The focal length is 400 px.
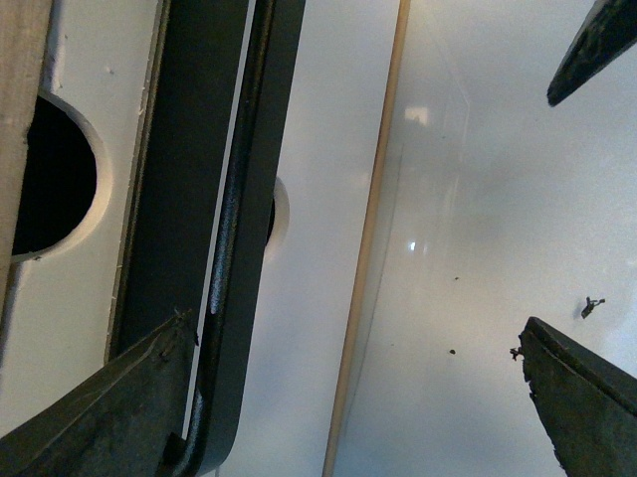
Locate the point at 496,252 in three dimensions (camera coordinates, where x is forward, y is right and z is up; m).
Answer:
(0.222, 0.100, -0.005)

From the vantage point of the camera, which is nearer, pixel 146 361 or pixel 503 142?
pixel 146 361

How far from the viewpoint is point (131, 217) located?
0.11 metres

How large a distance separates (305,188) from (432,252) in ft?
0.33

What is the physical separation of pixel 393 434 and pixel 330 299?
0.10 metres

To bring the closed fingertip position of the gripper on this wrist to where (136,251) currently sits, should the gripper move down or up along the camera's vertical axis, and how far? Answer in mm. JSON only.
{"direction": "up", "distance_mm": 19}

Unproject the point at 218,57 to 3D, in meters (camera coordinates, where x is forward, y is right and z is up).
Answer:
(0.106, -0.027, 0.050)

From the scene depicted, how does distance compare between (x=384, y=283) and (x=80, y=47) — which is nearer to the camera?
(x=80, y=47)

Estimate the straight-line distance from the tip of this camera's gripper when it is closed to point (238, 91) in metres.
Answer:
0.07

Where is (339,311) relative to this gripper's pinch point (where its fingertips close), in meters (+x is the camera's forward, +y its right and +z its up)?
(0.132, 0.004, -0.018)

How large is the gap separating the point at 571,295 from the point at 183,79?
0.20 meters

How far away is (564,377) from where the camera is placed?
83mm

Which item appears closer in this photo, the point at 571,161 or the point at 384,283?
the point at 571,161

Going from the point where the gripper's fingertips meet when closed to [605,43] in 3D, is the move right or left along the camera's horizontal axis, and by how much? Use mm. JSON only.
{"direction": "right", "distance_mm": 56}

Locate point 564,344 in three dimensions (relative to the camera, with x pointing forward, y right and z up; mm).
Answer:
(86, 54, -22)

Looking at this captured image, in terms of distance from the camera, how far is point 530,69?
0.725 ft

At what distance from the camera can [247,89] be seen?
0.316ft

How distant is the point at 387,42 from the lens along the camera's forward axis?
239mm

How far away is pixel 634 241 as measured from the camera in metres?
0.19

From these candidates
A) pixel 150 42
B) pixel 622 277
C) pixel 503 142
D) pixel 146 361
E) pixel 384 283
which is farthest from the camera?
pixel 384 283

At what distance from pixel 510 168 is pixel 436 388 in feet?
0.44

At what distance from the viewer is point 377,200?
25.9cm

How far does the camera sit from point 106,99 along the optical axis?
101 mm

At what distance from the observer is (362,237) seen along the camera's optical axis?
0.25m

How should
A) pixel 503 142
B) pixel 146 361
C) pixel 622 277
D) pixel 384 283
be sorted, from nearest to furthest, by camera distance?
pixel 146 361, pixel 622 277, pixel 503 142, pixel 384 283

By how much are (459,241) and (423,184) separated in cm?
4.2

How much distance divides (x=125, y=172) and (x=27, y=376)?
0.06 m
